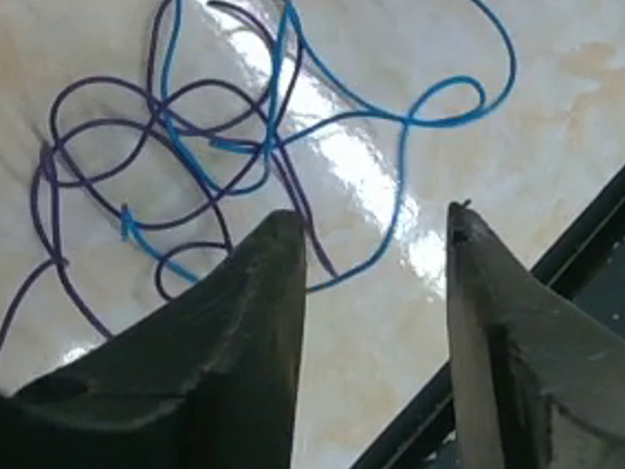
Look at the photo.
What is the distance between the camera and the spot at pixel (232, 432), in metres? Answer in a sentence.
Its depth is about 0.076 m.

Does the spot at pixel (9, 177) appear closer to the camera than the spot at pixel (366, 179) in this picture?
yes

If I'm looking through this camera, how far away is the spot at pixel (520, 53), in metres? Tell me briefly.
Roughly 0.320 m.

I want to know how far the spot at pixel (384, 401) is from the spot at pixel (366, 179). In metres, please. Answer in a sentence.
I get 0.078 m.

